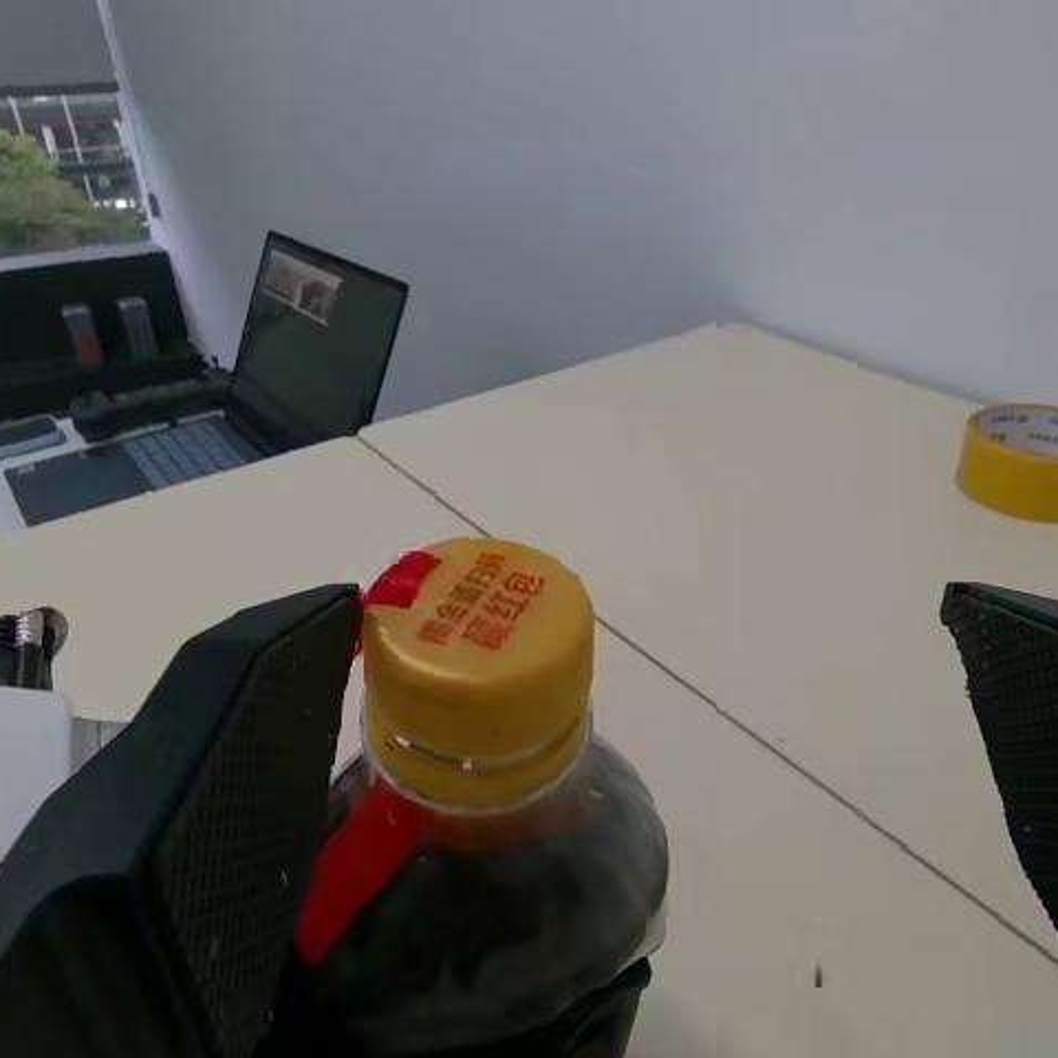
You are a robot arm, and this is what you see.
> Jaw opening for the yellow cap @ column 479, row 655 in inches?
1.0 inches.
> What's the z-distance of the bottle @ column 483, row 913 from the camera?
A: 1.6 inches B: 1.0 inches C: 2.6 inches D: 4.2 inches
D
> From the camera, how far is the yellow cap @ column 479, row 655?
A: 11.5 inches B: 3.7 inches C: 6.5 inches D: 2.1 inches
B
